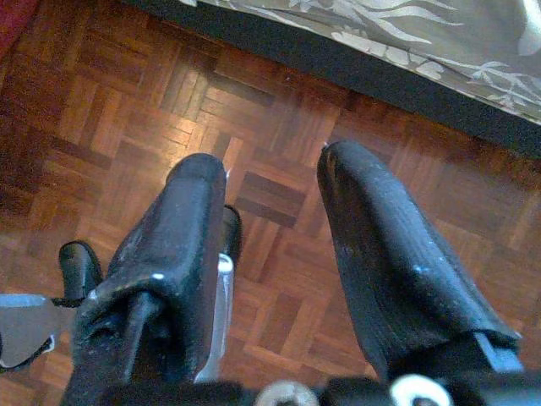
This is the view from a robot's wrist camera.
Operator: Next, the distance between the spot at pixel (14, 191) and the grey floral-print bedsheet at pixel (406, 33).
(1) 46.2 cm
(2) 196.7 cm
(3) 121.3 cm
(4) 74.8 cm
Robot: (4)
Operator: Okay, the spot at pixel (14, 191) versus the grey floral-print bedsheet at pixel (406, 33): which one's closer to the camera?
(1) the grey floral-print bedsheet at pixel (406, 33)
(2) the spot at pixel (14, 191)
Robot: (1)
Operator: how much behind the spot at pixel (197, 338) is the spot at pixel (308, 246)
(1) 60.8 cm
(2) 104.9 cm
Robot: (1)
